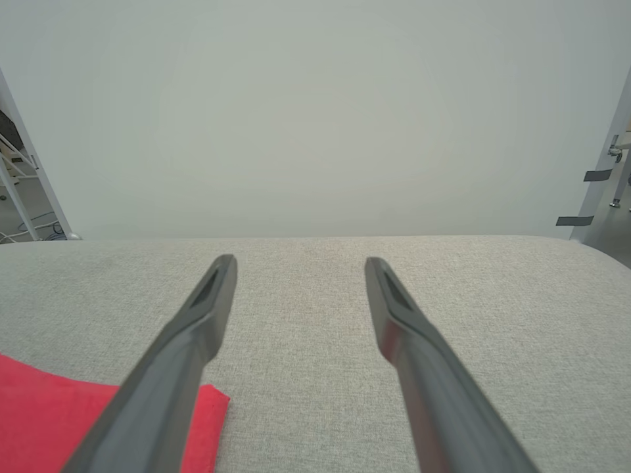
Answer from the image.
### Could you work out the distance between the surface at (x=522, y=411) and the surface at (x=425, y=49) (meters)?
About 0.529 meters, straight-line.

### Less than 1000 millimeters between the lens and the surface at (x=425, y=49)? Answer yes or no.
Yes

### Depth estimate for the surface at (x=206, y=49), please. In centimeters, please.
The camera is 56.0 centimeters from the surface at (x=206, y=49).

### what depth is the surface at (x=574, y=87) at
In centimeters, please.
The depth is 54.9 centimeters.

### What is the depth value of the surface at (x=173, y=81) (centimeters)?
Its depth is about 59.2 centimeters.

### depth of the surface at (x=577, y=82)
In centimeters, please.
54.5 centimeters from the camera.

